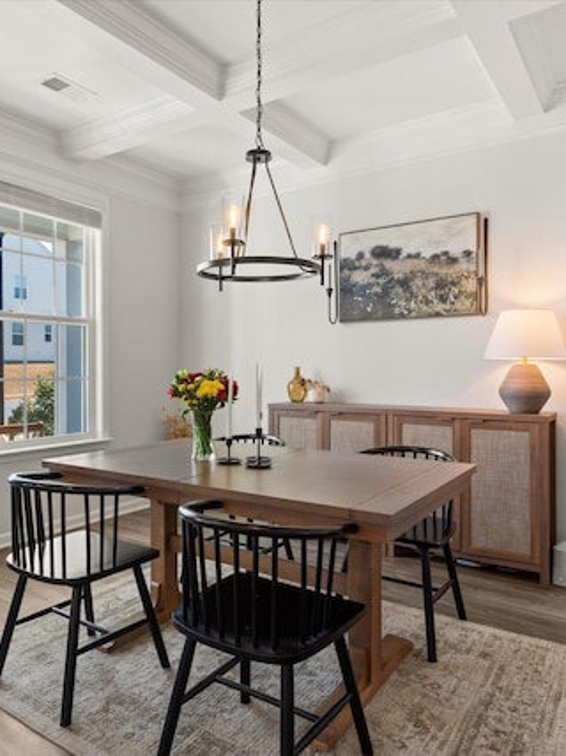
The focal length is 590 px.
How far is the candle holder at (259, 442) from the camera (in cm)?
262.5
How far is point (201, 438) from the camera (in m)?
2.760
